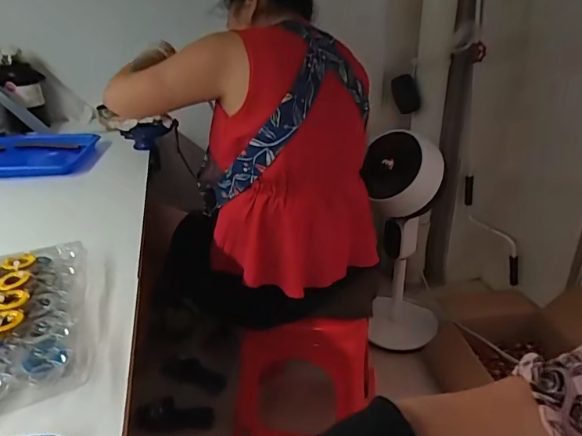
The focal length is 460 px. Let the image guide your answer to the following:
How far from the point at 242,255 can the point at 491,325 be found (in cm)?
105.9

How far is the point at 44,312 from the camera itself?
563mm

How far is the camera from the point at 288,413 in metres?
1.471

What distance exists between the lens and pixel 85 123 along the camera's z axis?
1.419 m

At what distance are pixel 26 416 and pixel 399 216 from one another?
1.188m

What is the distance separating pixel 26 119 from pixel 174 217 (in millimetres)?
488

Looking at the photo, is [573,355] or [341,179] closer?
[573,355]

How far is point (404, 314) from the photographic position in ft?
5.600

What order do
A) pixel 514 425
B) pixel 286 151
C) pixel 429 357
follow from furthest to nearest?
pixel 429 357
pixel 286 151
pixel 514 425

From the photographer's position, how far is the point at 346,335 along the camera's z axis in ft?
3.359

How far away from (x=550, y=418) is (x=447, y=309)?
1.429 meters

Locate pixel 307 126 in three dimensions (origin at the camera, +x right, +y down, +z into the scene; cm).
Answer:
(3.1, -17.7, 90.4)

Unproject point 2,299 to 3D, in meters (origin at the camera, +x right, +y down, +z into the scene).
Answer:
(-0.346, 0.098, 0.559)

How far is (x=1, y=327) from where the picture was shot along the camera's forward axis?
517 millimetres

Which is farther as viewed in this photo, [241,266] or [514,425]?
[241,266]

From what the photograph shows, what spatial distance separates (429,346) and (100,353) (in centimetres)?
129.4

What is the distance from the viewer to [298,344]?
3.370 feet

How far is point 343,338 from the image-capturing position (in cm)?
102.5

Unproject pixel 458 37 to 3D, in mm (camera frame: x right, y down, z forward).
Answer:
(686, -740, 1894)

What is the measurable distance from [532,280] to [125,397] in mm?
1692

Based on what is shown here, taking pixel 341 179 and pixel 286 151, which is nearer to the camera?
pixel 286 151

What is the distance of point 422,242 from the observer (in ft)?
6.470

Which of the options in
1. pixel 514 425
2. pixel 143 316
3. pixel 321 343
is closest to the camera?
pixel 514 425
